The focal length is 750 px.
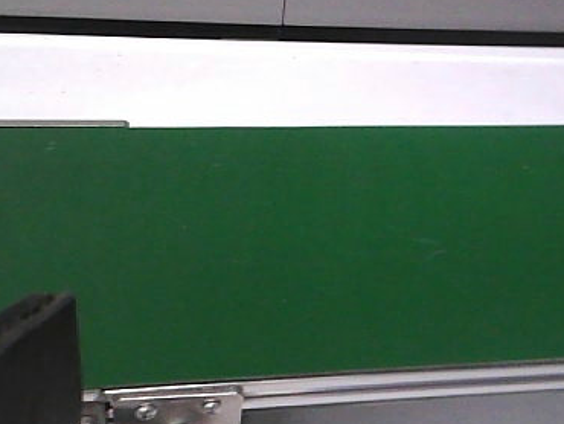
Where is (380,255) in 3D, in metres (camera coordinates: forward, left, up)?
(0.345, -0.046, -0.020)

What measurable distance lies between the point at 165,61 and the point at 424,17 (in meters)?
0.20

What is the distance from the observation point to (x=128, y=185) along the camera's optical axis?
36.4 centimetres

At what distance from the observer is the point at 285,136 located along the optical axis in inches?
15.55

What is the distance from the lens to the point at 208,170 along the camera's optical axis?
37.5 cm

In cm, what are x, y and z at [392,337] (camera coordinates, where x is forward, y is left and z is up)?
(31.6, -4.7, -5.3)

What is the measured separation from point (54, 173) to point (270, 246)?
0.362 ft

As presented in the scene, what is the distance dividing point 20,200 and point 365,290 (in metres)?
0.16

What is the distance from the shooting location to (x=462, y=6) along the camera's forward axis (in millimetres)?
565

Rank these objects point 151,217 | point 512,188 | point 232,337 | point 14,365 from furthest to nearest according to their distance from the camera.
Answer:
point 512,188 → point 151,217 → point 232,337 → point 14,365

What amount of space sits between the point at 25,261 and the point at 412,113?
0.29 meters

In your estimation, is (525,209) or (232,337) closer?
(232,337)

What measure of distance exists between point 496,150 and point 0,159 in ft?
0.83

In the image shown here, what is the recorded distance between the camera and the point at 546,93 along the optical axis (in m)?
0.55

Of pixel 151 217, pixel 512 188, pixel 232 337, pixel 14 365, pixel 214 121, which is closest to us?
pixel 14 365

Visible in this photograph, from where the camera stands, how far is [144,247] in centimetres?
33.9

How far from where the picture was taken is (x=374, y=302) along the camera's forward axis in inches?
12.88

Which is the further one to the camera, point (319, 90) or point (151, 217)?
point (319, 90)

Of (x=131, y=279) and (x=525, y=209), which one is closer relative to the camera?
(x=131, y=279)

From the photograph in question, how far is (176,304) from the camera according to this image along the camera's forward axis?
1.049 ft

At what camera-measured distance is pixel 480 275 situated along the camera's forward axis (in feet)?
1.12

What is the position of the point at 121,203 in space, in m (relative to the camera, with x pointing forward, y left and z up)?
(0.356, 0.075, 0.004)

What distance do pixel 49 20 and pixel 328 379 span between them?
0.38 m
